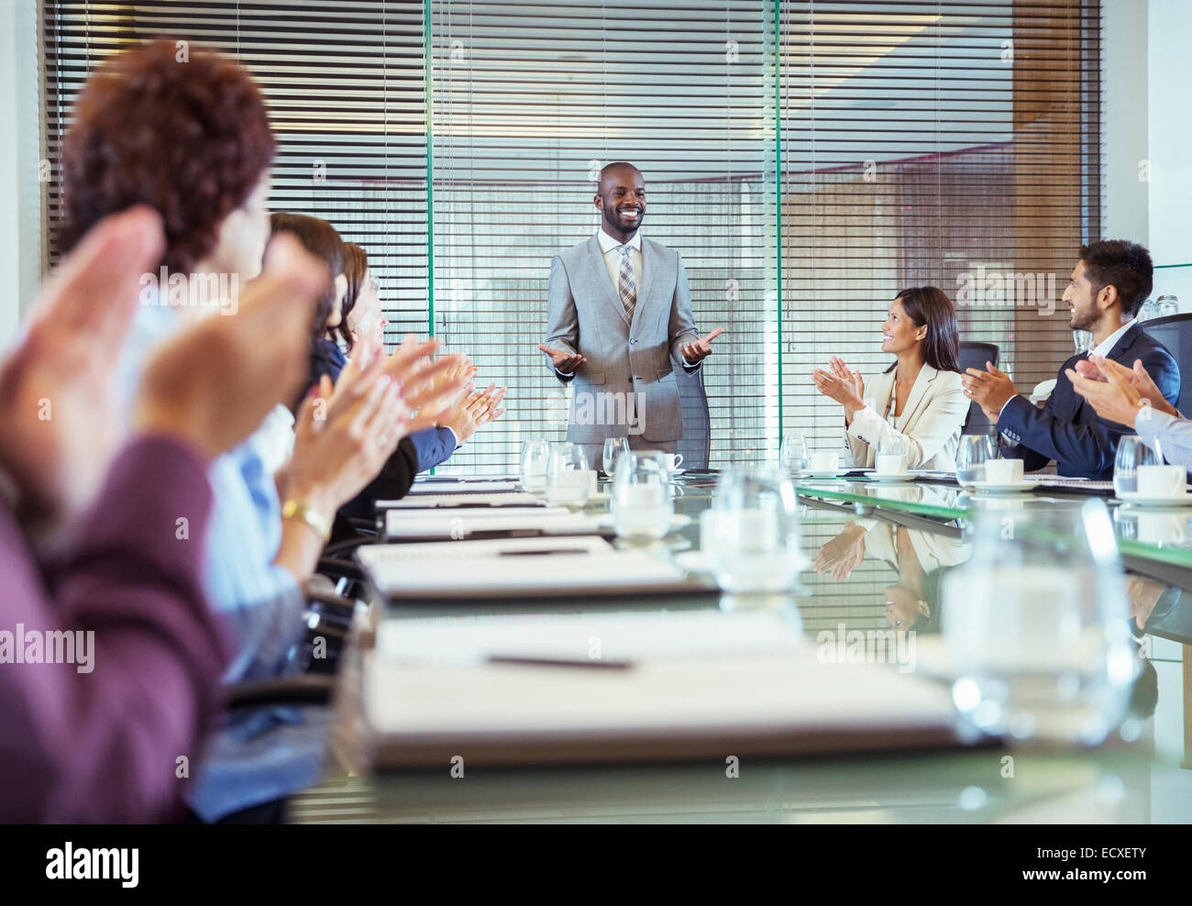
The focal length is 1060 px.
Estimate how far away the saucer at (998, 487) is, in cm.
227.9
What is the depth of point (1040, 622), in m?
0.641
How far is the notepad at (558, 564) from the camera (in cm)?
115.0
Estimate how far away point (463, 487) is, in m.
2.738
